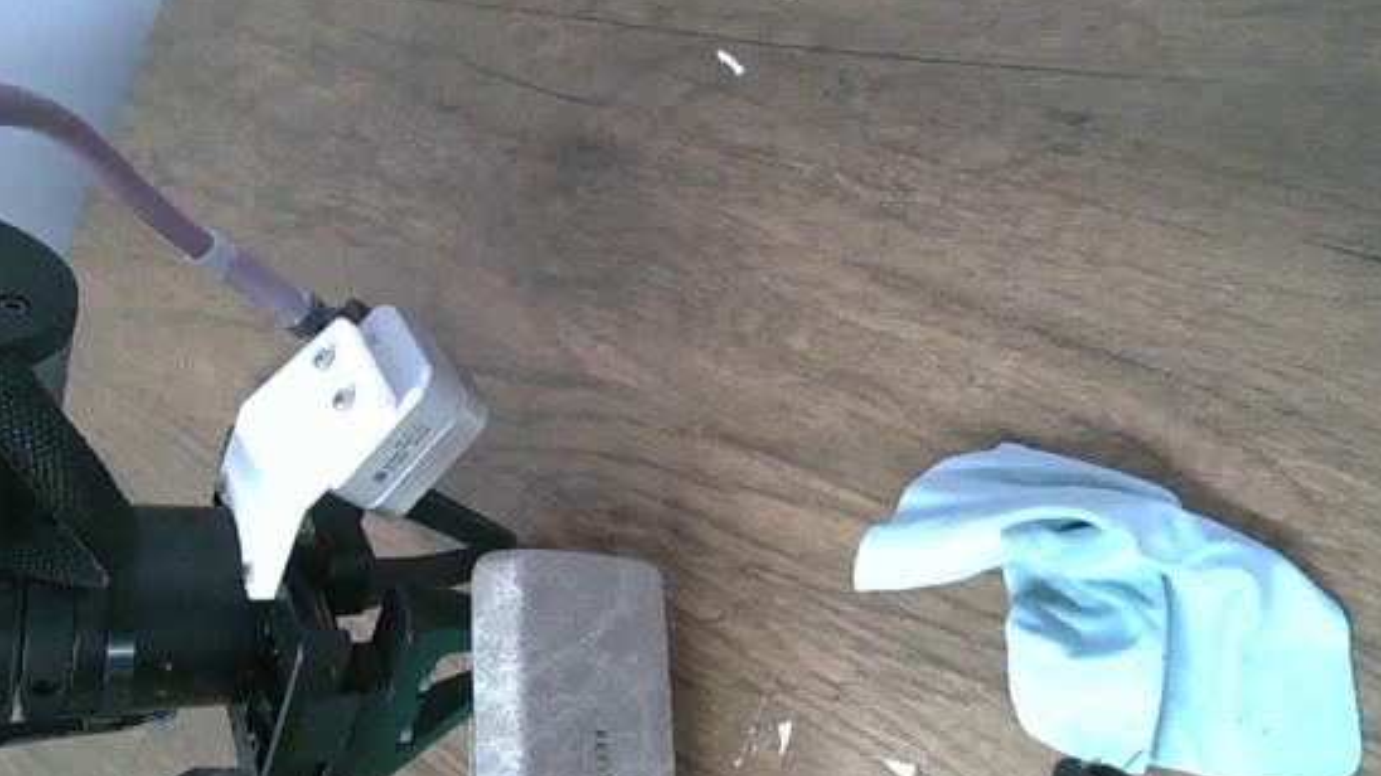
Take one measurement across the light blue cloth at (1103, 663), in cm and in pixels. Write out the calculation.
Physical size ~ 7.0 cm
Opposite edges: (1056, 749), (1188, 514)
Size in pixels = sqrt((1188 - 1056)**2 + (749 - 514)**2) = 270 px
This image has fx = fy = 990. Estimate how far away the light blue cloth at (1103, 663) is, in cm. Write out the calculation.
Depth = focal length * physical size / size in pixels = 990 * 7.0 / 270 = 25.7 cm
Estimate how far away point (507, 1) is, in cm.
41.3
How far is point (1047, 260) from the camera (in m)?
0.284
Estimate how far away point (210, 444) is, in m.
0.464
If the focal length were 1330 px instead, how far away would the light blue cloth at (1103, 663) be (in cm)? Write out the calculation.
Depth = focal length * physical size / size in pixels = 1330 * 7.0 / 270 = 34.5 cm
